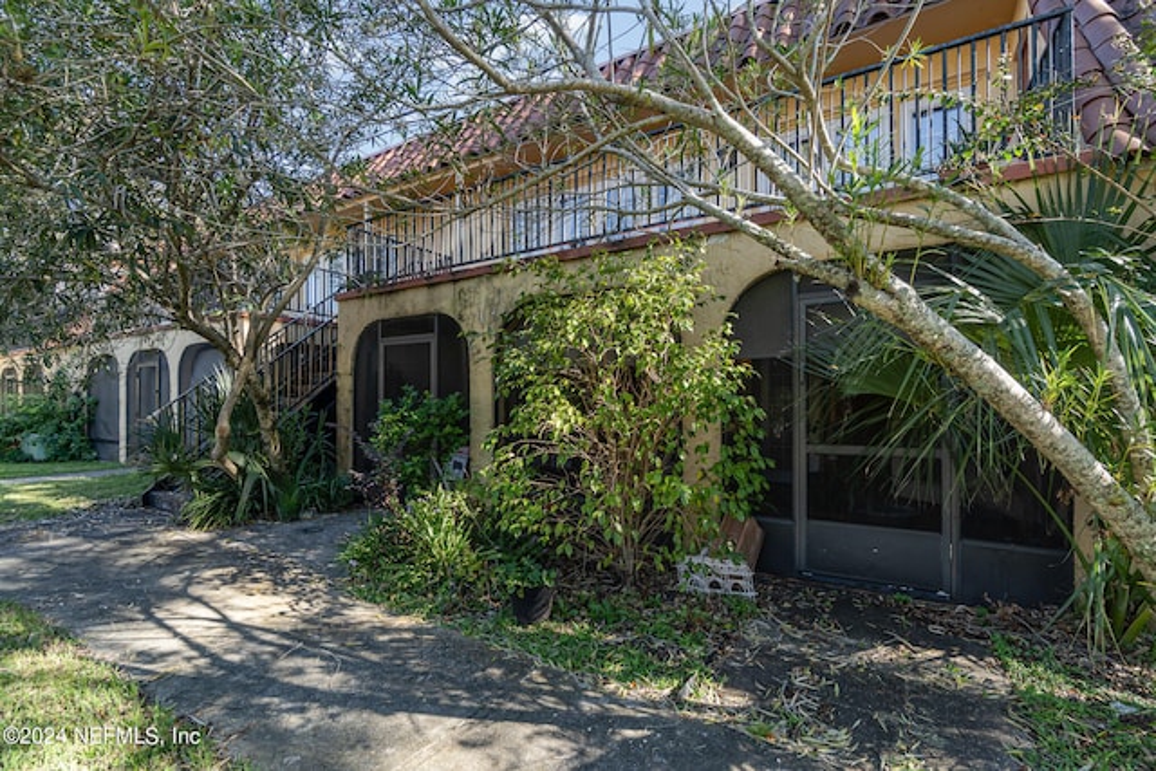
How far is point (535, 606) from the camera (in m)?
4.328
